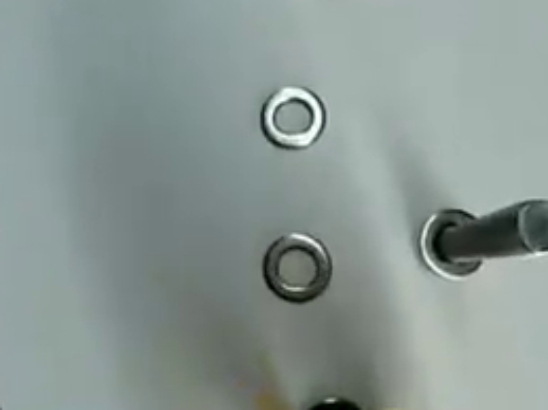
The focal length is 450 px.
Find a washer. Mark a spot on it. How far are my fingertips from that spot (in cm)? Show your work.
Where the fingertips would meet: at (355, 404), depth ≈ 12.8 cm
Washer: at (290, 96), depth ≈ 13.1 cm
Ahead = object depth − fingertip depth = 13.1 − 12.8 = 0.3 cm
Right of the fingertips ≈ -1.9 cm
Down from the fingertips ≈ -9.3 cm
Total distance = √(ahead² + right² + down²) = √(0.3² + (-1.9)² + (-9.3)²) = 9.5 cm
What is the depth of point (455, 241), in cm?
10.5
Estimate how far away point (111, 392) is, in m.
0.12
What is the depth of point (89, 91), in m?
0.13
